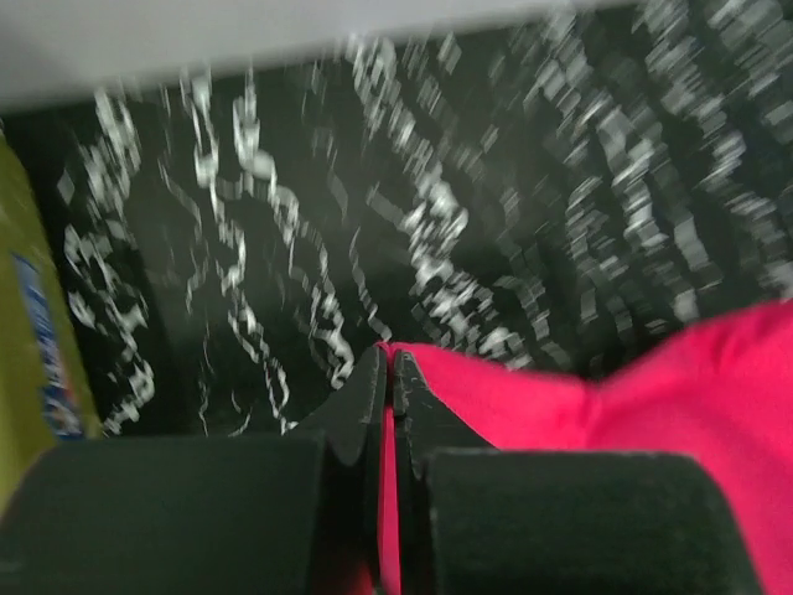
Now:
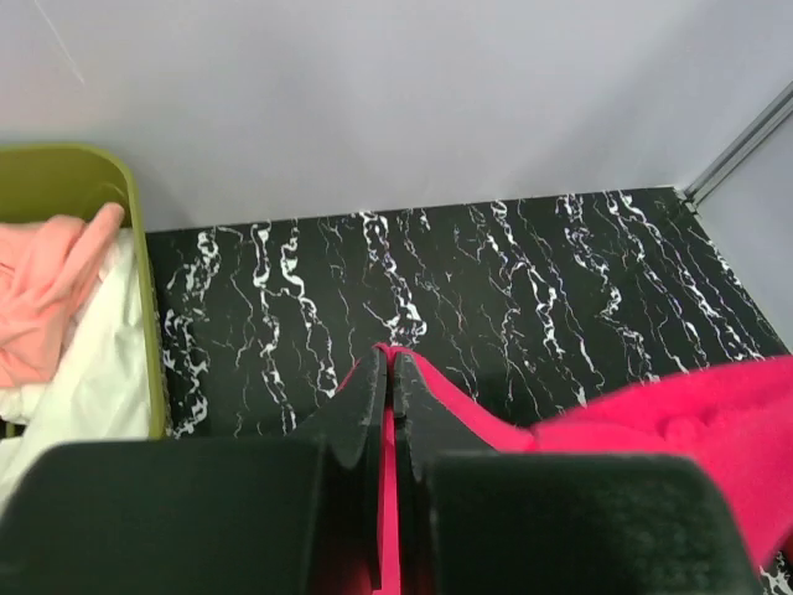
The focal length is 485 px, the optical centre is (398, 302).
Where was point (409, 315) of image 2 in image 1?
[441, 200]
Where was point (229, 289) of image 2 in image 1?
[159, 186]
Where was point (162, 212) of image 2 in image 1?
[18, 62]
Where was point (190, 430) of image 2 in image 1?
[133, 416]
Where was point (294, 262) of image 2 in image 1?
[254, 134]
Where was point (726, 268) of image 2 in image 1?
out of view
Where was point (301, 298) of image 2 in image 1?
[273, 189]
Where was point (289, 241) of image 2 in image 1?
[243, 96]
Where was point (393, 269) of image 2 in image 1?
[408, 132]
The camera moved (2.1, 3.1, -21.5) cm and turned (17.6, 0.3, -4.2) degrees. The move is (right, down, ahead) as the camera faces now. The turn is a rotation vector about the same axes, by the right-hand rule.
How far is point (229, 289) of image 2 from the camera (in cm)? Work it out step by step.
Same point in image 1: (159, 186)
Lens distortion: small
With the camera's turn undone = (159, 186) rotated by (-17.6, -0.3, 4.2) degrees = (167, 320)
Disparity in x = 167 - 229 = -62 px
Pixels from centre = 167 - 398 = -231 px
Depth = (focal length * move right - pixels from centre * move ahead) / disparity = (485 * 2.1 - (-231) * (-21.5)) / (-62) = (1018.5 - 4966.5) / (-62) = -3948 / (-62) = 63.7 cm
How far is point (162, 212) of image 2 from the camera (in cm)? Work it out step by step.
Same point in image 1: (18, 62)
Lens distortion: small
With the camera's turn undone = (18, 62) rotated by (-17.6, -0.3, 4.2) degrees = (64, 203)
Disparity in x = 64 - 162 = -98 px
Pixels from centre = 64 - 398 = -334 px
Depth = (focal length * move right - pixels from centre * move ahead) / disparity = (485 * 2.1 - (-334) * (-21.5)) / (-98) = (1018.5 - 7181) / (-98) = -6162.5 / (-98) = 62.9 cm
